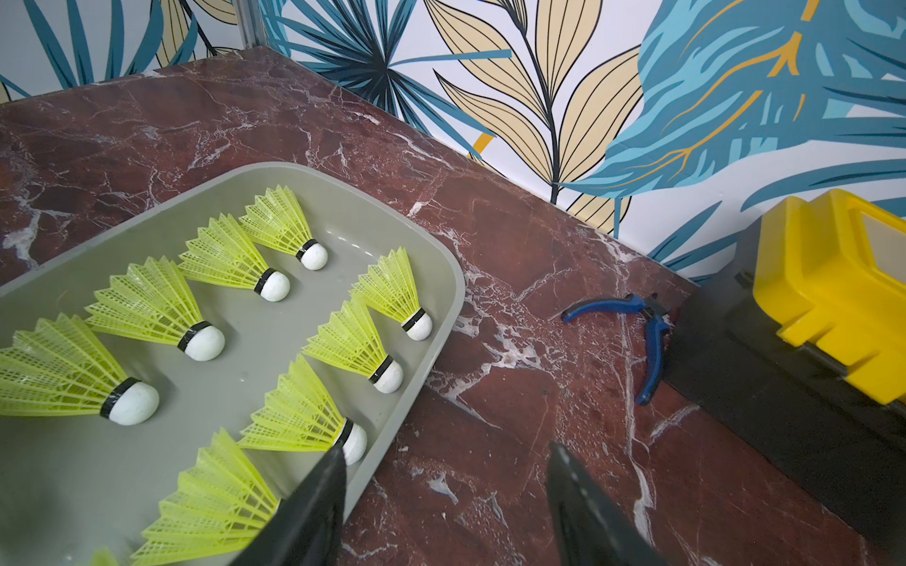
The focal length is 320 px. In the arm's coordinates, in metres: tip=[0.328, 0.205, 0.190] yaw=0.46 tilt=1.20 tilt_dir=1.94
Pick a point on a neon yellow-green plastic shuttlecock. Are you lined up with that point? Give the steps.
Neon yellow-green plastic shuttlecock: at (222, 505)
Going straight down, the gripper lands at: (391, 530)
Gap right in the image ≈ -0.099 m
Gap up in the image ≈ 0.003 m
Image right, in the arm's axes = (cos(yaw), sin(yaw)) = (cos(0.46), sin(0.46)) = (0.896, 0.444)
Image up, in the arm's axes = (-sin(yaw), cos(yaw)) = (-0.444, 0.896)
Move = gap right * image right + gap up * image up = -0.099 * (0.896, 0.444) + 0.003 * (-0.444, 0.896) = (-0.090, -0.041) m
New position = tip + move = (0.328, 0.205) + (-0.090, -0.041) = (0.238, 0.164) m
Length of the move = sqrt((-0.090)^2 + (-0.041)^2) = 0.099 m
Lined up (within 0.02 m)? 0.099 >= 0.02, so no
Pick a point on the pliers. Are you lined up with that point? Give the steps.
Pliers: at (633, 305)
Going straight down, the gripper lands at: (391, 530)
Gap right in the image ≈ 0.260 m
Gap up in the image ≈ 0.206 m
Image right, in the arm's axes = (cos(yaw), sin(yaw)) = (cos(0.46), sin(0.46)) = (0.896, 0.444)
Image up, in the arm's axes = (-sin(yaw), cos(yaw)) = (-0.444, 0.896)
Move = gap right * image right + gap up * image up = 0.260 * (0.896, 0.444) + 0.206 * (-0.444, 0.896) = (0.141, 0.300) m
New position = tip + move = (0.328, 0.205) + (0.141, 0.300) = (0.469, 0.505) m
Length of the move = sqrt(0.141^2 + 0.300^2) = 0.331 m
Lined up (within 0.02 m)? 0.331 >= 0.02, so no
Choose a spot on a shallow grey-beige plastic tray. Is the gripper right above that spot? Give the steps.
Shallow grey-beige plastic tray: at (89, 472)
Going straight down, the gripper lands at: (391, 530)
Gap right in the image ≈ -0.200 m
Gap up in the image ≈ 0.022 m
Image right, in the arm's axes = (cos(yaw), sin(yaw)) = (cos(0.46), sin(0.46)) = (0.896, 0.444)
Image up, in the arm's axes = (-sin(yaw), cos(yaw)) = (-0.444, 0.896)
Move = gap right * image right + gap up * image up = -0.200 * (0.896, 0.444) + 0.022 * (-0.444, 0.896) = (-0.189, -0.069) m
New position = tip + move = (0.328, 0.205) + (-0.189, -0.069) = (0.139, 0.136) m
Length of the move = sqrt((-0.189)^2 + (-0.069)^2) = 0.201 m
Lined up (within 0.02 m)? 0.201 >= 0.02, so no
